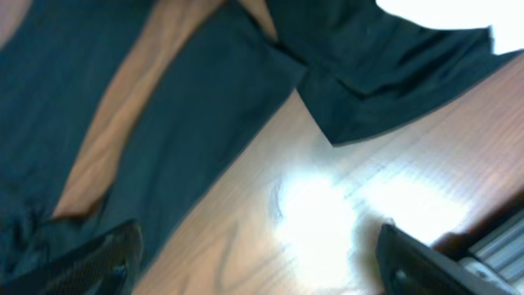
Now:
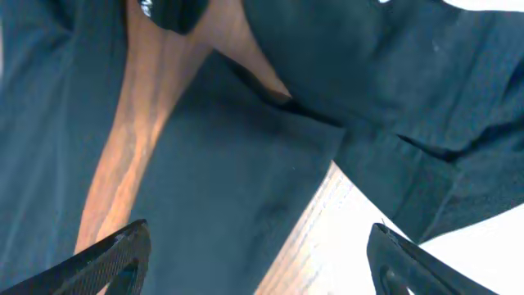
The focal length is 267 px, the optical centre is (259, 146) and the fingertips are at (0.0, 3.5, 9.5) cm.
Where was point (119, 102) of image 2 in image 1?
[151, 17]
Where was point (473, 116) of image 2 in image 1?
[378, 76]
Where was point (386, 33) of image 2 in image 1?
[343, 15]
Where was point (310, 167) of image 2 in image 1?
[281, 90]
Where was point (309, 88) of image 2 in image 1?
[292, 38]
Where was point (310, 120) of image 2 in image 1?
[288, 58]
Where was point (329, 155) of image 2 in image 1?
[294, 84]
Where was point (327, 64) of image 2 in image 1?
[306, 24]
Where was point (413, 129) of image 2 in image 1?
[346, 77]
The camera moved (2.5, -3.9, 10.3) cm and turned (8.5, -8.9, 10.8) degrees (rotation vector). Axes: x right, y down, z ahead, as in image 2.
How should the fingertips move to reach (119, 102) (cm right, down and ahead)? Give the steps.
Match in image 1: (151, 17)
Lens distortion: small
With the camera's turn undone = (151, 17) rotated by (-8.5, 8.9, -10.8) degrees = (185, 84)
Shift in x = 185 − 119 = 66 px
Pixels from centre = 185 − 259 = -74 px
Depth = (focal length × move right − pixels from centre × move ahead) ÷ shift = (267 × 2.5 − (-74) × 10.3) ÷ 66 = (667.5 − (-762.2)) ÷ 66 = 1429.7 ÷ 66 = 21.7 cm
Right of the camera = (x − centre x) × depth ÷ focal length = (119 − 259) × 21.7 ÷ 267 = -11.4 cm
Down from the camera = (y − centre y) × depth ÷ focal length = (102 − 146) × 21.7 ÷ 267 = -3.6 cm
Offset = (right, down, depth) − fingertips = (-11.4, -3.6, 21.7) − (0.0, 3.5, 9.5) = (-11.4, -7.1, 12.2) cm
Between the fingers? no
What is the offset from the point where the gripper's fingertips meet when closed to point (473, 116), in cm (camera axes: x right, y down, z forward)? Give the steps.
Match in image 1: (378, 76)
Lens distortion: small
With the camera's turn undone = (378, 76) rotated by (-8.5, 8.9, -10.8) degrees = (413, 87)
Shift in x = 413 − 473 = -60 px
Pixels from centre = 413 − 259 = 154 px
Depth = (focal length × move right − pixels from centre × move ahead) ÷ shift = (267 × 2.5 − 154 × 10.3) ÷ (-60) = (667.5 − 1586.2) ÷ (-60) = -918.7 ÷ (-60) = 15.3 cm
Right of the camera ≈ 12.4 cm
Down from the camera ≈ -1.7 cm
Offset = (right, down, depth) − fingertips = (12.4, -1.7, 15.3) − (0.0, 3.5, 9.5) = (12.4, -5.2, 5.8) cm
Between the fingers? no
